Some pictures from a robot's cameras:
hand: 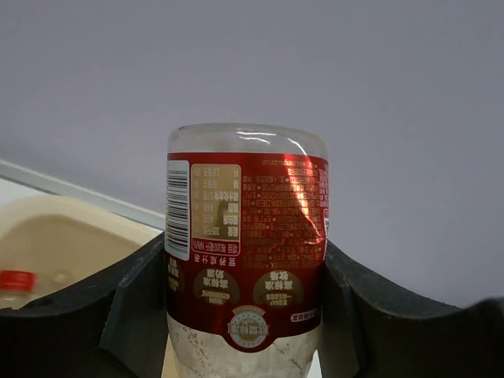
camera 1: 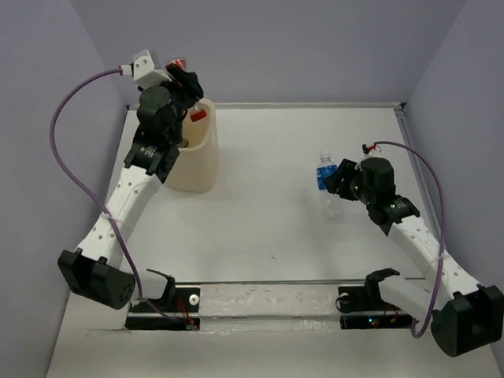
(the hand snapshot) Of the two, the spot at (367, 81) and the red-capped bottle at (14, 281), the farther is the spot at (367, 81).
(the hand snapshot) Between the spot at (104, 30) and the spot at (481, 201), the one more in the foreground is the spot at (104, 30).
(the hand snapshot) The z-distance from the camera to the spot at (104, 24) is 0.42 m.
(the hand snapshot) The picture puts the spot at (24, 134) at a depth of 0.55 m.
